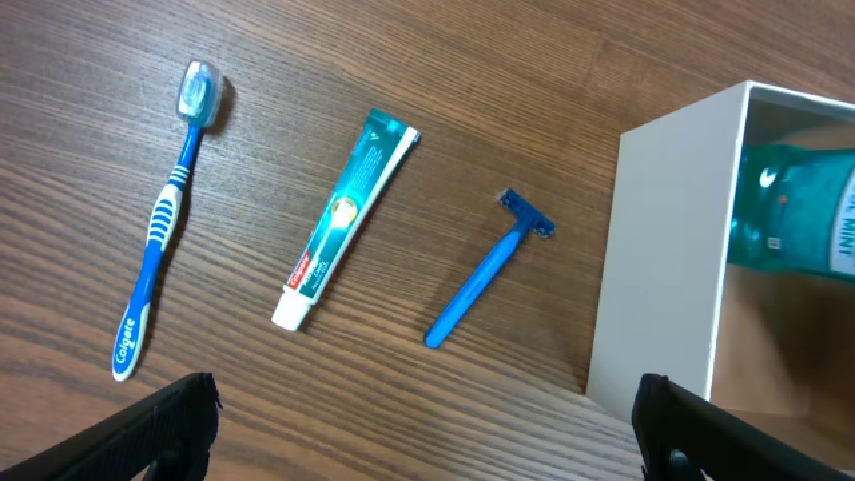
A robot computes the horizontal offset from the toothpaste tube to the bottle at <794, 202> in image pixels, with x increasing rightward. Is that offset negative or positive?
positive
Sweeping the toothpaste tube closer to the bottle at <794, 202>: fingers go on which side of the toothpaste tube, right or left, in the camera view?
left
